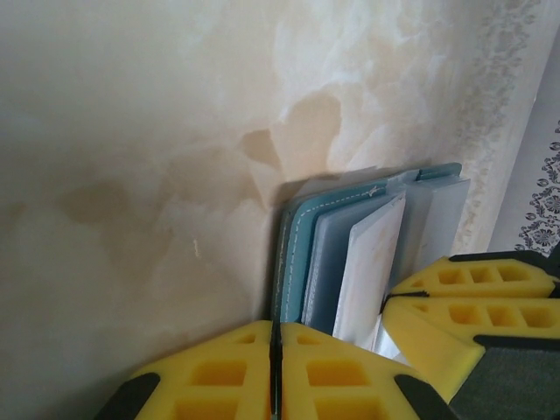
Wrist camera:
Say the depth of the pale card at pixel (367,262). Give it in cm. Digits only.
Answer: 11.6
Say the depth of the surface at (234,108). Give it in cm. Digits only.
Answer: 6.8
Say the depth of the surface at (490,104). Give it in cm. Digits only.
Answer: 26.1
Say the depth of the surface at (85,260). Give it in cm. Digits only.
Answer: 5.4
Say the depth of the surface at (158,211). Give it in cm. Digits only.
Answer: 6.2
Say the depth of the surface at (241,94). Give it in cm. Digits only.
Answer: 6.9
